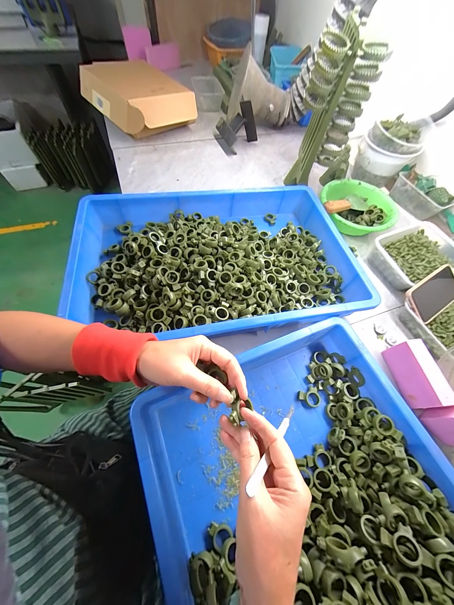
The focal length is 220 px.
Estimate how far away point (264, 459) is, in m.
0.239
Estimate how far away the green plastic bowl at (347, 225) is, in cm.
60.6
